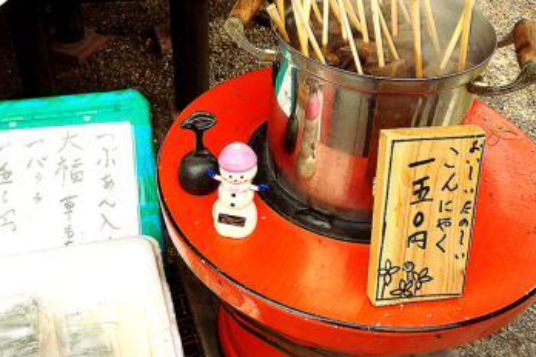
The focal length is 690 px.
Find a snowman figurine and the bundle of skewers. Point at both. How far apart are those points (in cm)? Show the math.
Snowman figurine: pixel (236, 191), depth ≈ 82.1 cm
Bundle of skewers: pixel (362, 22), depth ≈ 82.6 cm
Gap in the image plane ≈ 25.4 cm
Depth gap = 82.6 - 82.1 = 0.5 cm
Straight-line distance = sqrt(gap in the image plane^2 + depth gap^2) = sqrt(25.4^2 + 0.5^2) = 25.4 cm
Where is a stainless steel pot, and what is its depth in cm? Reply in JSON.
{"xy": [370, 105], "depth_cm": 74.6}
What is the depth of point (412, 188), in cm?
72.6
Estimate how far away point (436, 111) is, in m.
0.754
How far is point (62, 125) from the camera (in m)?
1.095
